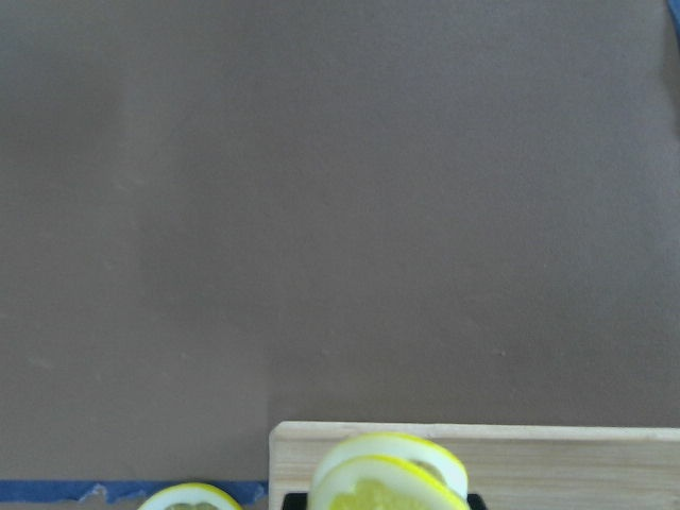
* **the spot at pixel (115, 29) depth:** 0.257 meters.
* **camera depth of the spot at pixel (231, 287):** 0.232 meters.
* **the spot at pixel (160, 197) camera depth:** 0.241 meters.
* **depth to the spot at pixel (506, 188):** 0.222 meters.
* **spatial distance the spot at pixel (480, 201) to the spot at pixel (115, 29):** 0.207 meters.
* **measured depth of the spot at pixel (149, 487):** 0.224 meters.
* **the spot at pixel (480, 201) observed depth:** 0.223 meters.
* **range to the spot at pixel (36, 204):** 0.249 meters.
